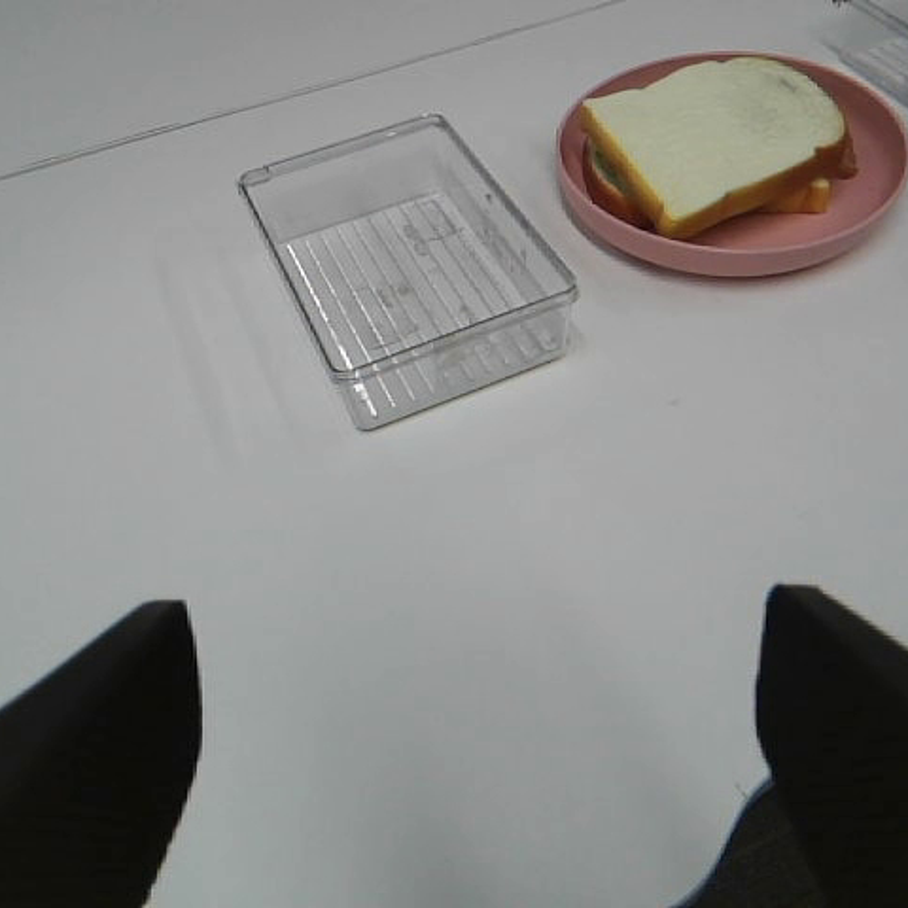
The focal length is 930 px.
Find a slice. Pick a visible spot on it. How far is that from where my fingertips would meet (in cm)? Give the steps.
Where the fingertips would meet: pixel (471, 658), depth ≈ 12.1 cm
Slice: pixel (708, 142), depth ≈ 54.2 cm
Forward = object depth − fingertip depth = 54.2 − 12.1 = 42.1 cm
Right of the fingertips ≈ 13.7 cm
Down from the fingertips ≈ -18.8 cm
Straight-line distance = √(forward² + right² + down²) = √(42.1² + 13.7² + (-18.8)²) = 48.1 cm
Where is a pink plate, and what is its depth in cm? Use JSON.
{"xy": [750, 244], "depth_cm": 54.2}
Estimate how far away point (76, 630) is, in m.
0.414
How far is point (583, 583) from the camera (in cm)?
41.0
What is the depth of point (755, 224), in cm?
55.5
